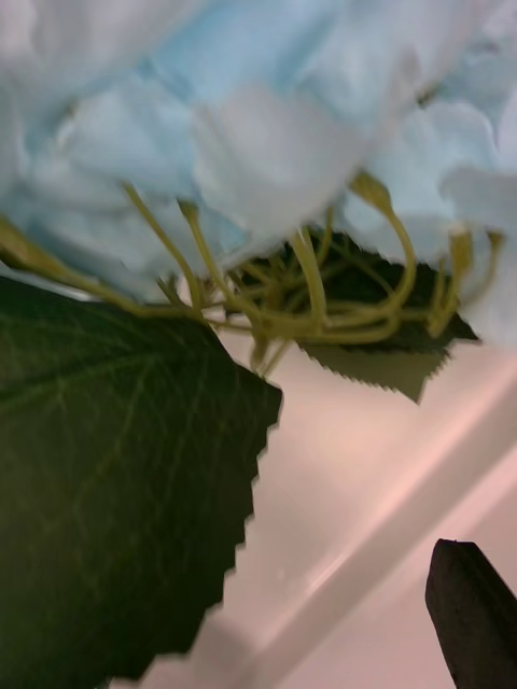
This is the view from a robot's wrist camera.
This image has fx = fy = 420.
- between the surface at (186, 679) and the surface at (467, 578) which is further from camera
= surface at (186, 679)
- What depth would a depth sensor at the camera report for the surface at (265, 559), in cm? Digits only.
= 23.9
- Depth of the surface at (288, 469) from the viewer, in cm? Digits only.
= 22.6
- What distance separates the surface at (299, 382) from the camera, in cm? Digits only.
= 21.5
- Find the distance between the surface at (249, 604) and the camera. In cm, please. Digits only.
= 24.7
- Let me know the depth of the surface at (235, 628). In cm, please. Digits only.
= 25.2
